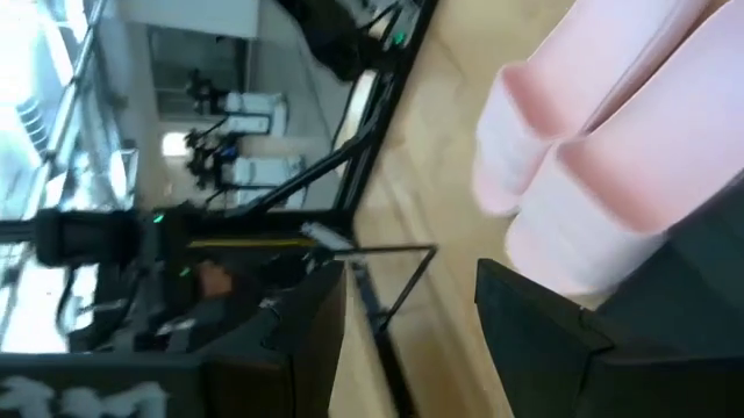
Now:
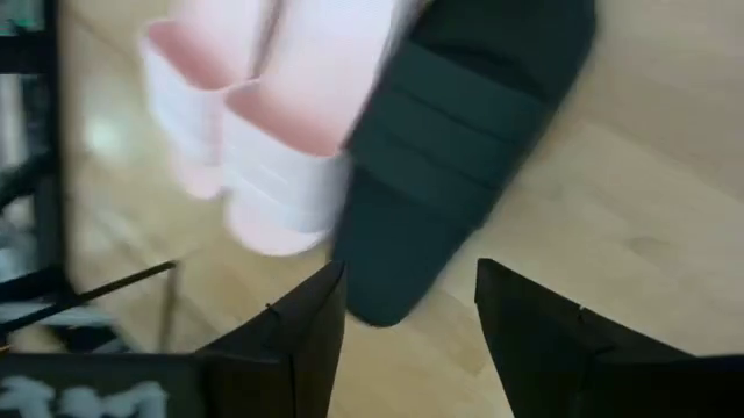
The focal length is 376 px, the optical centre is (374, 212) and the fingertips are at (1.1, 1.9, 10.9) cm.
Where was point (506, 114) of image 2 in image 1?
out of view
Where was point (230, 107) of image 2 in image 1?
[558, 157]
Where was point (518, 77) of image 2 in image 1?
out of view
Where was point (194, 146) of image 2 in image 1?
[504, 172]
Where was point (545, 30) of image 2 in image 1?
out of view
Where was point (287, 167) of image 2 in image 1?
[594, 228]
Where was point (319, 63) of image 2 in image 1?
[668, 141]
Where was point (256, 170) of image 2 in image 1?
[558, 215]
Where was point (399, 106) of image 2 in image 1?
out of view
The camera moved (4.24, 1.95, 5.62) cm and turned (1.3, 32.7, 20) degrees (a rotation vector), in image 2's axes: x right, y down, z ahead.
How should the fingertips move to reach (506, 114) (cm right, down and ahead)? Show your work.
Match in image 1: out of view, so can't triangulate
Estimated depth ~ 17.2 cm
Right of the camera = (x - centre x) * depth / focal length = (506 - 374) * 17.2 / 376 = 6.0 cm
Down from the camera = (y - centre y) * depth / focal length = (114 - 212) * 17.2 / 376 = -4.5 cm
From the fingertips = (right, down, depth) - fingertips = (6.0, -4.5, 17.2) - (1.1, 1.9, 10.9) = (4.9, -6.4, 6.3) cm
Between the fingers? no
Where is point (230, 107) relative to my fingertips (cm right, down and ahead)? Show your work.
Match in image 1: (558, 157)
Lens distortion: small
With the camera's turn undone = (558, 157) rotated by (-1.3, -32.7, -20) degrees = (309, 151)
Disparity in x = 309 - 230 = 79 px
Pixels from centre = 309 - 374 = -65 px
Depth = (focal length * move right - pixels from centre * move ahead) / disparity = (376 * 4.24 - (-65) * 5.62) / 79 = (1594.24 - (-365.3)) / 79 = 1959.54 / 79 = 24.8 cm
Right of the camera = (x - centre x) * depth / focal length = (230 - 374) * 24.8 / 376 = -9.5 cm
Down from the camera = (y - centre y) * depth / focal length = (107 - 212) * 24.8 / 376 = -6.9 cm
From the fingertips = (right, down, depth) - fingertips = (-9.5, -6.9, 24.8) - (1.1, 1.9, 10.9) = (-10.6, -8.8, 13.9) cm
Between the fingers? no
